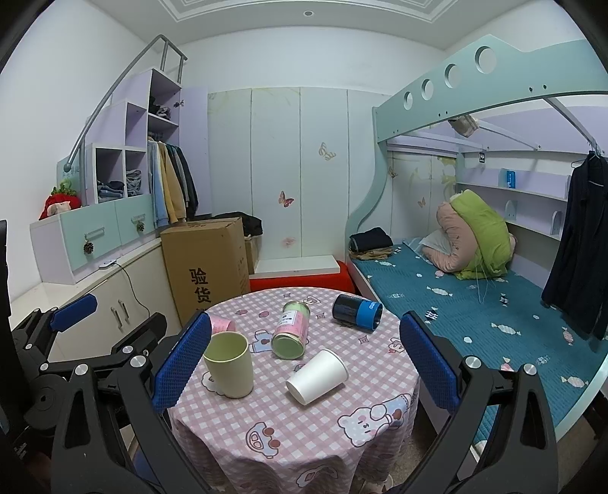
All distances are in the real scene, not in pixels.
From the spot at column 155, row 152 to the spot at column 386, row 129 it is 162.5 centimeters.
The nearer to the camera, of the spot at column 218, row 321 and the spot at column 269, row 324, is the spot at column 218, row 321.
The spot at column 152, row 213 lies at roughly 125.9 centimeters from the camera.
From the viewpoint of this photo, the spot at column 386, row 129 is 153.1 centimeters away.
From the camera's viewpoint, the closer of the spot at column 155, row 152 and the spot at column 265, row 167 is the spot at column 155, row 152.
